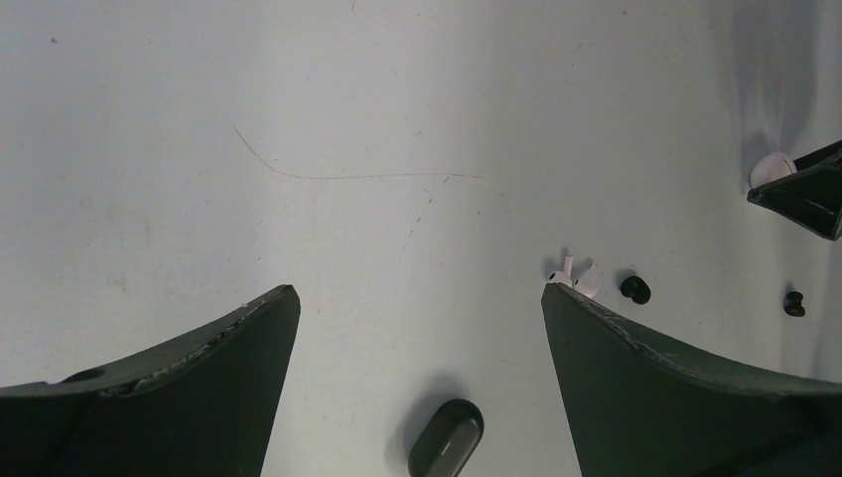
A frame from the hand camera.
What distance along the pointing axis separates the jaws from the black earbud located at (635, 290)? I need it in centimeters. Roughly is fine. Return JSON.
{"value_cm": 12}
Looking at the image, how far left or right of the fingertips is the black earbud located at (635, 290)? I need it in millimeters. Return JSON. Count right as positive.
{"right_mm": 184}
